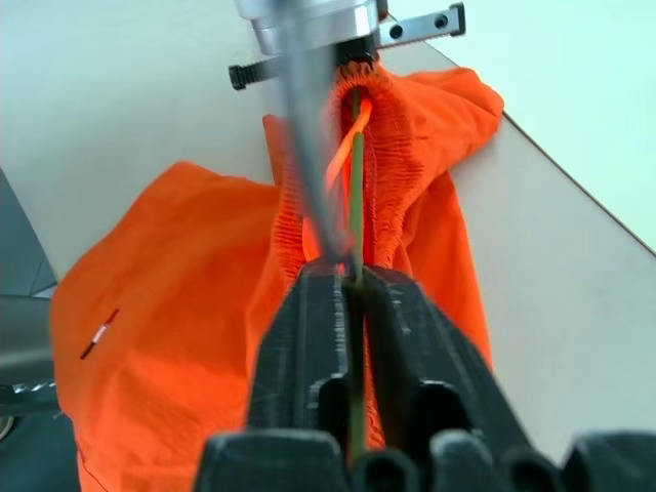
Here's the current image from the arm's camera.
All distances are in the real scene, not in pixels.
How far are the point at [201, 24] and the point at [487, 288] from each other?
Approximately 0.352 metres.

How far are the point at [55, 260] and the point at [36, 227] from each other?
Approximately 0.034 metres.

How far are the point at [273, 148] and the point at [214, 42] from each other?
Approximately 0.143 metres.

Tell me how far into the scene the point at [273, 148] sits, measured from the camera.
Approximately 0.316 metres.

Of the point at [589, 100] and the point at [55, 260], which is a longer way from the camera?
The point at [589, 100].

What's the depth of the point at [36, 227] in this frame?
Approximately 0.286 metres.

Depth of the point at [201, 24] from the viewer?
Approximately 0.387 metres.

